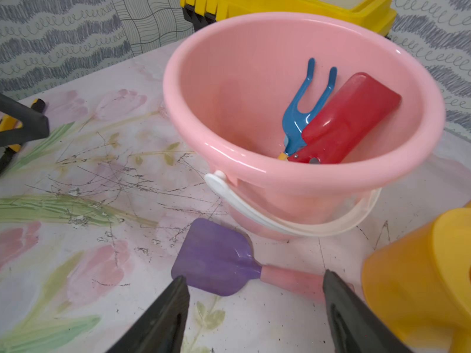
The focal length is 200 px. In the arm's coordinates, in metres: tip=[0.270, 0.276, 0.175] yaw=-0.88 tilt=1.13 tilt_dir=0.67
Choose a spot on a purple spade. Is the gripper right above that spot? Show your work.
Purple spade: at (216, 262)
Where the gripper would land: (247, 316)
Error right in the image ≈ -0.039 m
Error up in the image ≈ 0.050 m
Image right, in the arm's axes = (cos(yaw), sin(yaw)) = (cos(-0.88), sin(-0.88)) = (0.637, -0.771)
Image up, in the arm's axes = (-sin(yaw), cos(yaw)) = (0.771, 0.637)
Move = error right * image right + error up * image up = -0.039 * (0.637, -0.771) + 0.050 * (0.771, 0.637) = (0.014, 0.062) m
New position = tip + move = (0.270, 0.276) + (0.014, 0.062) = (0.284, 0.338) m
Length of the move = sqrt(0.014^2 + 0.062^2) = 0.064 m
Lined up (within 0.02 m)? 0.064 >= 0.02, so no
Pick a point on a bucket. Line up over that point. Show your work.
Bucket: at (236, 71)
Where the gripper would land: (247, 316)
Error right in the image ≈ -0.024 m
Error up in the image ≈ 0.218 m
Image right, in the arm's axes = (cos(yaw), sin(yaw)) = (cos(-0.88), sin(-0.88)) = (0.637, -0.771)
Image up, in the arm's axes = (-sin(yaw), cos(yaw)) = (0.771, 0.637)
Move = error right * image right + error up * image up = -0.024 * (0.637, -0.771) + 0.218 * (0.771, 0.637) = (0.153, 0.157) m
New position = tip + move = (0.270, 0.276) + (0.153, 0.157) = (0.423, 0.433) m
Length of the move = sqrt(0.153^2 + 0.157^2) = 0.219 m
Already lined up (within 0.02 m)? 0.219 >= 0.02, so no
